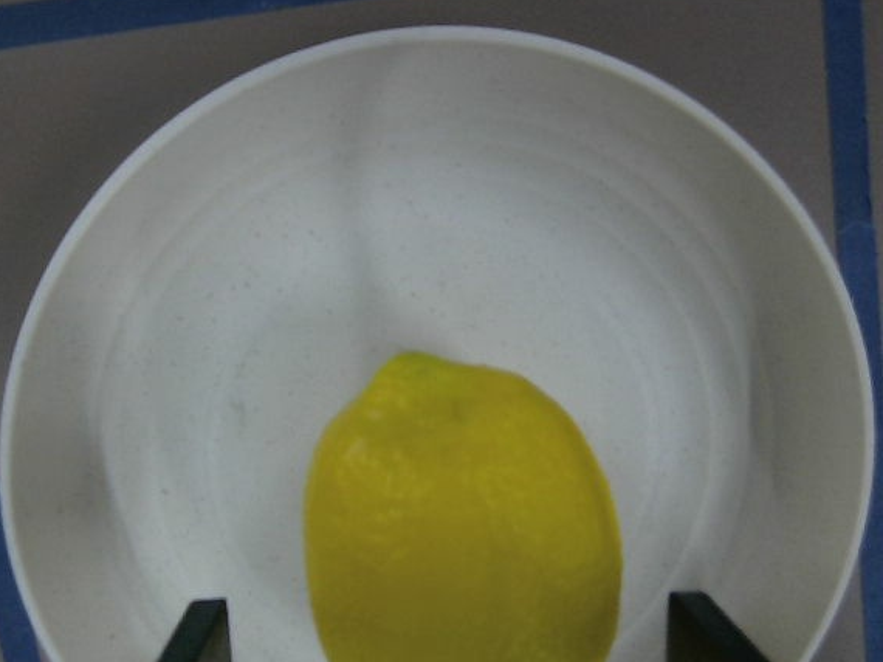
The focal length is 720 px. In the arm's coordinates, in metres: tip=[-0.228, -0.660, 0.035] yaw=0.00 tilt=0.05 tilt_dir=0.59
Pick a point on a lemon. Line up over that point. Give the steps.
Lemon: pixel (465, 544)
Where the gripper would land: (443, 611)
Error right in the image ≈ 0.001 m
Error up in the image ≈ 0.026 m
Image right, in the arm's axes = (cos(yaw), sin(yaw)) = (cos(0.00), sin(0.00)) = (1.000, 0.000)
Image up, in the arm's axes = (-sin(yaw), cos(yaw)) = (0.000, 1.000)
Move = error right × image right + error up × image up = 0.001 × (1.000, 0.000) + 0.026 × (0.000, 1.000) = (0.001, 0.026) m
Goal = tip + move = (-0.228, -0.660) + (0.001, 0.026) = (-0.227, -0.634) m
Length of the move = √(0.001² + 0.026²) = 0.026 m
Lined up already (within 0.02 m)? 0.026 ≥ 0.02, so no
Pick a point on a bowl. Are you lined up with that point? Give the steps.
Bowl: pixel (499, 197)
Where the gripper would land: (443, 611)
Error right in the image ≈ 0.018 m
Error up in the image ≈ 0.093 m
Image right, in the arm's axes = (cos(yaw), sin(yaw)) = (cos(0.00), sin(0.00)) = (1.000, 0.000)
Image up, in the arm's axes = (-sin(yaw), cos(yaw)) = (0.000, 1.000)
Move = error right × image right + error up × image up = 0.018 × (1.000, 0.000) + 0.093 × (0.000, 1.000) = (0.018, 0.093) m
Goal = tip + move = (-0.228, -0.660) + (0.018, 0.093) = (-0.210, -0.567) m
Length of the move = √(0.018² + 0.093²) = 0.095 m
Lined up (within 0.02 m)? 0.095 ≥ 0.02, so no
